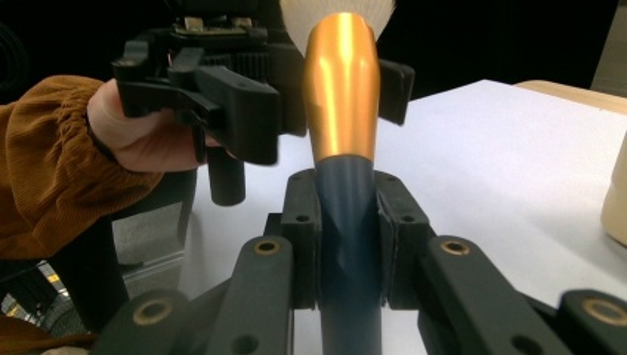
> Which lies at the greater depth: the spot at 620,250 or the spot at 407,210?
spot at 620,250
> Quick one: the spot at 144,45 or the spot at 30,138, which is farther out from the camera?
spot at 30,138
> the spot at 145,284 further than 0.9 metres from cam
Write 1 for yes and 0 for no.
1
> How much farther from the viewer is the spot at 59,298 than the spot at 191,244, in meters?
0.93
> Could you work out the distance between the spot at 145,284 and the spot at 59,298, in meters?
0.34
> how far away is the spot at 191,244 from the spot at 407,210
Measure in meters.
0.28
